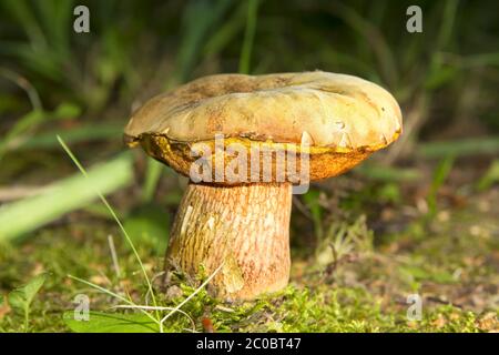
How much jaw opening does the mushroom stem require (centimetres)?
about 5.2 cm

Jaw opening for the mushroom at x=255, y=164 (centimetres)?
about 11.3 cm

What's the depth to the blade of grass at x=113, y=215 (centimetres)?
about 42.2 cm

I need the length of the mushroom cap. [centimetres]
about 11.3 cm

